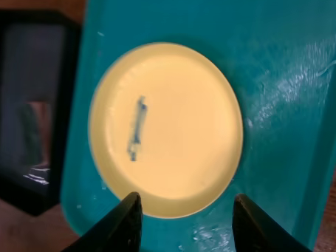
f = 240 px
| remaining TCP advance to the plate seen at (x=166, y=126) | 0.170 metres. |
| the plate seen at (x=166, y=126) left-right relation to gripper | Left. |
